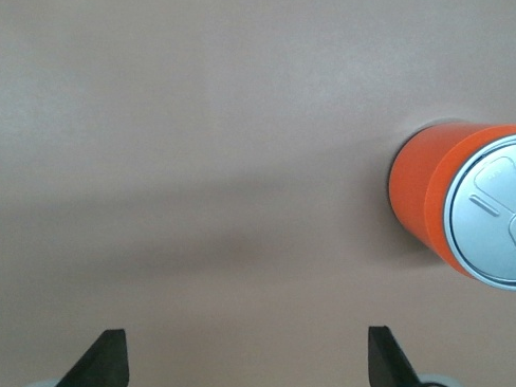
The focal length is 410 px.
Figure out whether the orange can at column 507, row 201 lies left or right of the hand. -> Right.
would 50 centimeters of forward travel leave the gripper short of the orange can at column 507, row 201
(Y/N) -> N.
